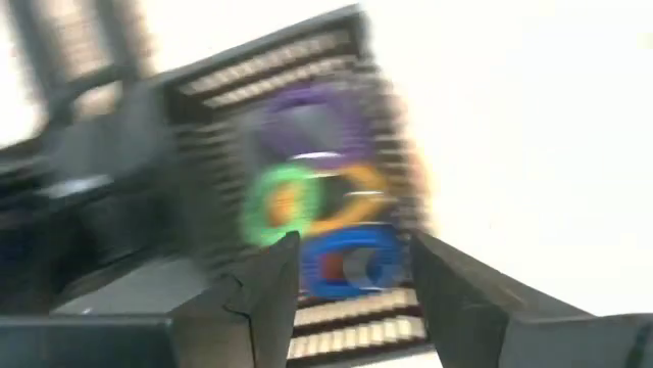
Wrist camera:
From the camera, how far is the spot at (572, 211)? 0.180 m
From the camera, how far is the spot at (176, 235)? 0.174 m
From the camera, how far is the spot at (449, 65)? 0.182 m
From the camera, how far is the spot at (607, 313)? 0.184 m
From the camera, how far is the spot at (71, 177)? 0.202 m
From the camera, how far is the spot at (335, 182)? 0.185 m
